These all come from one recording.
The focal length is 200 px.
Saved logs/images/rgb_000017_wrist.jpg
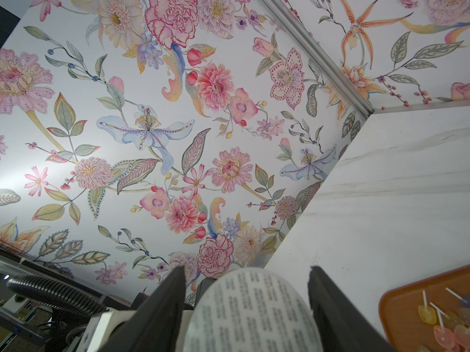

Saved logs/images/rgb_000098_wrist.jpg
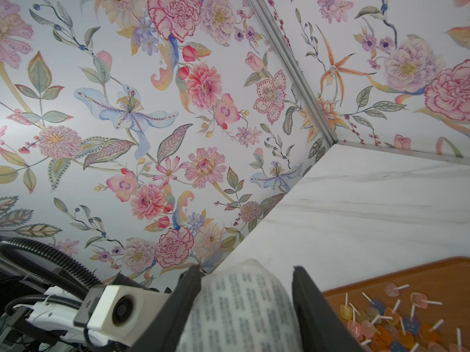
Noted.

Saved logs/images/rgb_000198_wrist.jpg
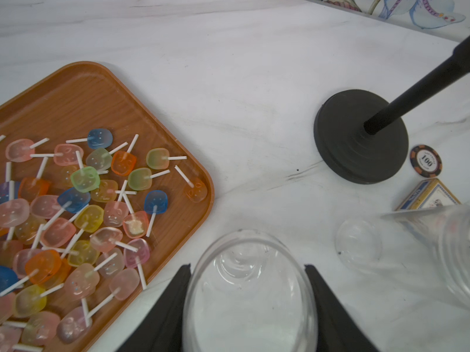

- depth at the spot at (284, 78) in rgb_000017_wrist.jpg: 664 millimetres
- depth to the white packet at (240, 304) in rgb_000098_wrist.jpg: 80 millimetres
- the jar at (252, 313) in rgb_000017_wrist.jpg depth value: 77 millimetres
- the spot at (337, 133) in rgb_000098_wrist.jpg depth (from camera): 787 millimetres
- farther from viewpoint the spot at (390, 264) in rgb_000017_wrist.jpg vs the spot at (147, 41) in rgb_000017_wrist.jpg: The spot at (147, 41) in rgb_000017_wrist.jpg
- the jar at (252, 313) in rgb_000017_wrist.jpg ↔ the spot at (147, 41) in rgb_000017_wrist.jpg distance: 700 millimetres
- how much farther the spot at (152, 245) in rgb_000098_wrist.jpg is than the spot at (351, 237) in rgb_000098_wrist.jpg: 260 millimetres
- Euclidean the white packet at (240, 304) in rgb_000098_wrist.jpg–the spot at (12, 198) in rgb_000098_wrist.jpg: 810 millimetres
